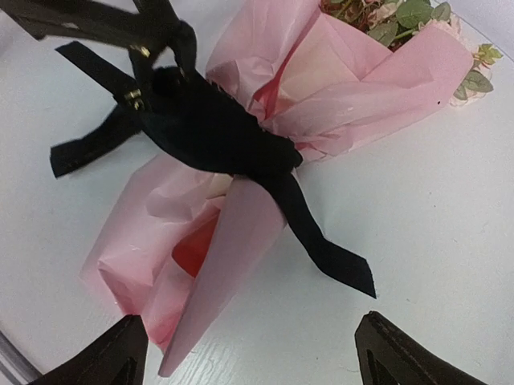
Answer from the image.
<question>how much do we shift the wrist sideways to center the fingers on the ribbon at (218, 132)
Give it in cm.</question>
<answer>left 1.9 cm</answer>
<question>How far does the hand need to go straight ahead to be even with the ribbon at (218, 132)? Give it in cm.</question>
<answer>8.0 cm</answer>
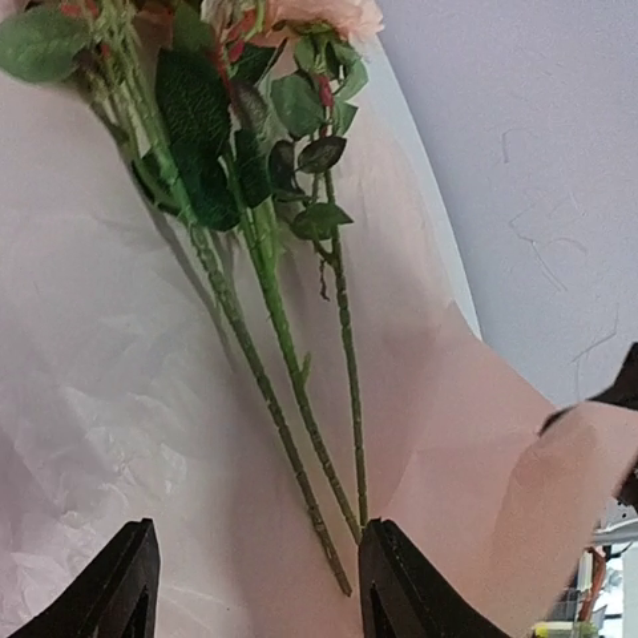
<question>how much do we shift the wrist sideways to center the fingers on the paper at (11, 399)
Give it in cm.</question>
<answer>left 7.2 cm</answer>
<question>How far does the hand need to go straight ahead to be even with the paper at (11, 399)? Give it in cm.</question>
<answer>2.9 cm</answer>
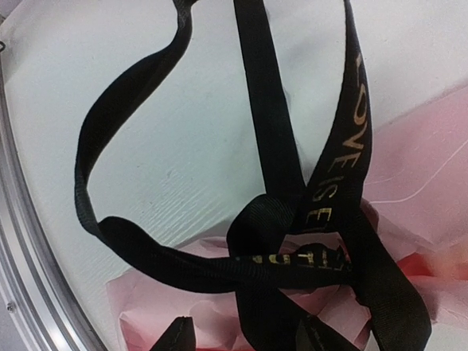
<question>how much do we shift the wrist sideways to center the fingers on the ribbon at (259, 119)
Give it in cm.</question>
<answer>right 0.8 cm</answer>
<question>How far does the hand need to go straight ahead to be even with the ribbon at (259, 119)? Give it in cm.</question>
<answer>12.6 cm</answer>
